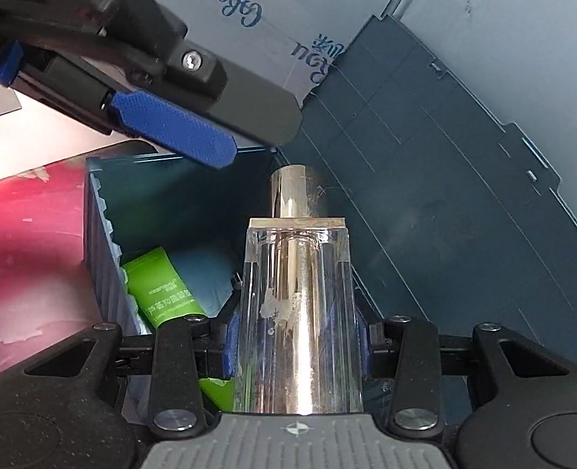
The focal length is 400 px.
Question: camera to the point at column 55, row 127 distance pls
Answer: Looks like 29.3 cm.

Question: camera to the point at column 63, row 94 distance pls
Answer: Looks like 14.9 cm.

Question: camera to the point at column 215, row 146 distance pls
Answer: Looks like 17.5 cm.

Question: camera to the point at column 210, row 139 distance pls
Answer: Looks like 17.3 cm.

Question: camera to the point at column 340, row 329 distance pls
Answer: Looks like 10.8 cm.

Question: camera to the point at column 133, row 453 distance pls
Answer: Looks like 5.1 cm.

